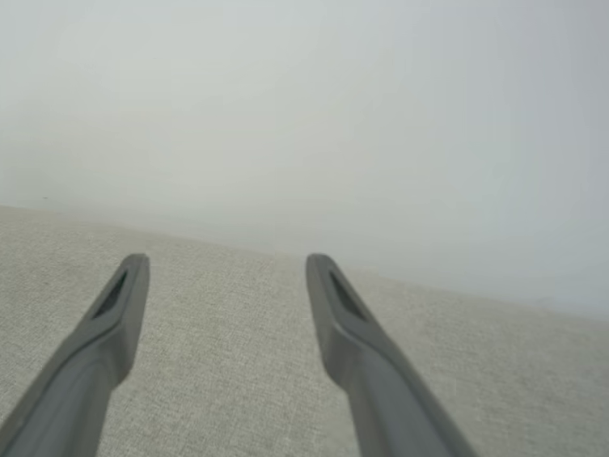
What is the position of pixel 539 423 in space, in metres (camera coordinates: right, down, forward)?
(0.135, 0.113, 0.251)

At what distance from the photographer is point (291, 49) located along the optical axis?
45.3cm

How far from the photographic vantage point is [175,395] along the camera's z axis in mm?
229

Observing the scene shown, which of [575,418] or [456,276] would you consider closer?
[575,418]

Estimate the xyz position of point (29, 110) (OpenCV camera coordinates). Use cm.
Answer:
(-43.5, -19.3, 56.1)

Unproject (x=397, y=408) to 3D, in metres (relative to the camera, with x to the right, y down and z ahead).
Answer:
(0.015, 0.030, 0.069)

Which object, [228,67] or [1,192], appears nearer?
[228,67]

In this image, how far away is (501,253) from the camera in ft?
1.67

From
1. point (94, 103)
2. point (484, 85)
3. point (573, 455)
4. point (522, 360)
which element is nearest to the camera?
point (573, 455)

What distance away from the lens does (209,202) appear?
1.846ft

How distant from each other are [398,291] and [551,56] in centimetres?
26.4

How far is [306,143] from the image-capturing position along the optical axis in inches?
19.53

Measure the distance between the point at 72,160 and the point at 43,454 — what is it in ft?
2.13

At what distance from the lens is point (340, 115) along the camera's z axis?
47.4 centimetres

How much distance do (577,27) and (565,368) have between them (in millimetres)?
302

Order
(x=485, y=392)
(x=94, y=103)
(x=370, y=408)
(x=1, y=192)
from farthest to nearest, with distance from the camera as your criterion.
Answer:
(x=1, y=192)
(x=94, y=103)
(x=485, y=392)
(x=370, y=408)

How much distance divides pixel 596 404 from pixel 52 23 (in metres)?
0.69

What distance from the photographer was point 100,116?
21.17 inches

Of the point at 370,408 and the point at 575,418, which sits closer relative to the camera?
the point at 370,408

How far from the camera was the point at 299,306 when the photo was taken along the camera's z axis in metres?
0.33

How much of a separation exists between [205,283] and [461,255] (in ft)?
1.07

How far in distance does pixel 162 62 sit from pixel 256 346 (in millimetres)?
393

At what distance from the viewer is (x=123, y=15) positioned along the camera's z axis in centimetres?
46.9
